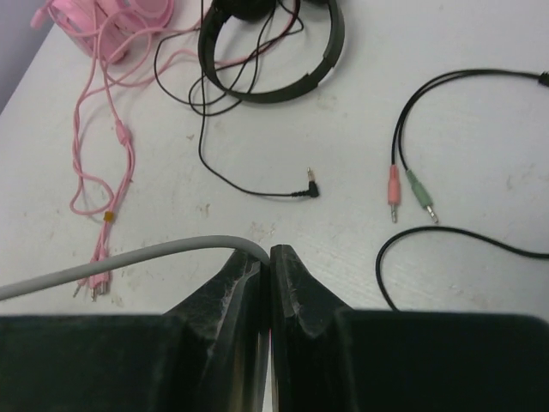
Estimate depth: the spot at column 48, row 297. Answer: Around 43cm
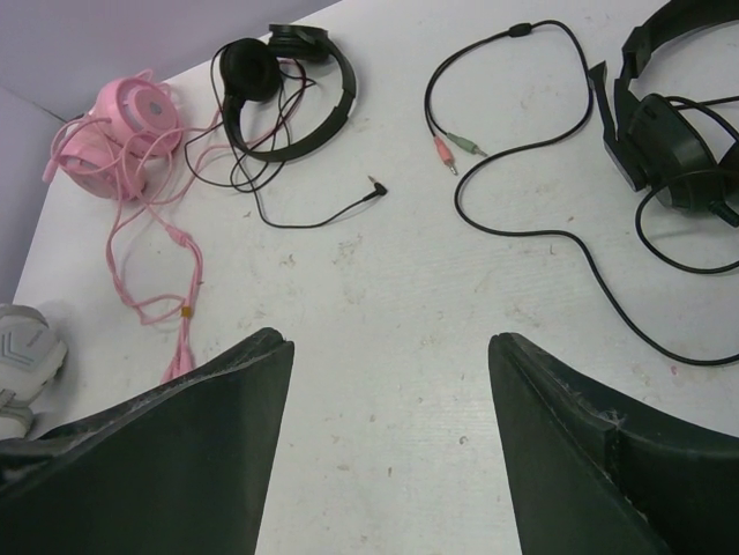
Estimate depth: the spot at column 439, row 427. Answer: Around 37cm
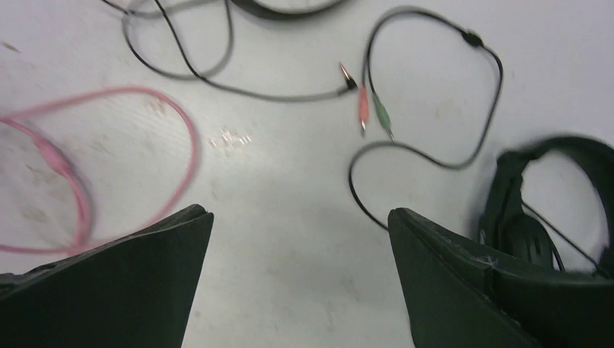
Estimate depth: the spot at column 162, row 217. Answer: Around 27cm
